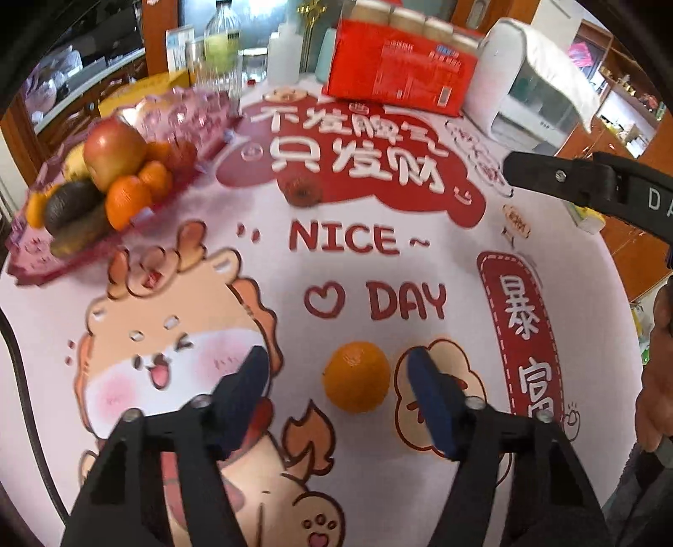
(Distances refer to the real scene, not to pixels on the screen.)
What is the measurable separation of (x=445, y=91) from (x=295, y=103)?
0.28m

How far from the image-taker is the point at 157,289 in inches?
6.50

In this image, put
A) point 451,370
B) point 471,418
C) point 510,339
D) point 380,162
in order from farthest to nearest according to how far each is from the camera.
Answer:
point 380,162, point 510,339, point 451,370, point 471,418

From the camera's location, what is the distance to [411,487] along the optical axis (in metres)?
0.13

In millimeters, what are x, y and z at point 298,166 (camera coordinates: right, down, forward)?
(-39, -125, 249)

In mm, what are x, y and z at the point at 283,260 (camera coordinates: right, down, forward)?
(-39, -19, 194)

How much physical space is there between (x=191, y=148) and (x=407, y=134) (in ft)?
0.98

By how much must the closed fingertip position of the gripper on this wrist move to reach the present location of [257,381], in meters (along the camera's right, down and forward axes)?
(-0.031, 0.004, -0.035)

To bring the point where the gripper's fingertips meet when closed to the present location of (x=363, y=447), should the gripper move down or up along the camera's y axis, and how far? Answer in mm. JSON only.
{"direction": "down", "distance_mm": 67}

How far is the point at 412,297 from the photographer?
0.20 m

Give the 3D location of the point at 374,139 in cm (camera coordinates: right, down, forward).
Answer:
(5.2, -19.3, 30.2)

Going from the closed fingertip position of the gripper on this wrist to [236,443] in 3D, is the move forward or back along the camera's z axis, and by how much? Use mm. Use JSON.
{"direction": "back", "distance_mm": 63}

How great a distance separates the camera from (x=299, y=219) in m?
0.21

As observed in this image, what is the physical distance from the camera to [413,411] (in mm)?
155

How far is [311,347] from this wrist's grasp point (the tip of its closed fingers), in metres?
0.04

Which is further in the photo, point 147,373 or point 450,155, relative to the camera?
point 450,155

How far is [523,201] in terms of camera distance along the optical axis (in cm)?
31.2

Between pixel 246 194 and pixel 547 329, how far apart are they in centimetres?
33.9

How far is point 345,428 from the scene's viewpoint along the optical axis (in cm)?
14.5

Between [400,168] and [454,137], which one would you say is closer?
[400,168]

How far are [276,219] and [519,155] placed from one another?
0.607 ft

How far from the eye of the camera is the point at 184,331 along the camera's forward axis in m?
0.15

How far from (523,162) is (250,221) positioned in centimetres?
20.0

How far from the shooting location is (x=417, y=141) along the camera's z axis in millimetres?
323

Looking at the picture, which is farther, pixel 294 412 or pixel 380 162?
pixel 380 162

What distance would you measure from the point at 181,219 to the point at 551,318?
1.291 feet

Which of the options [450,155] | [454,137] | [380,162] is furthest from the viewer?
[454,137]
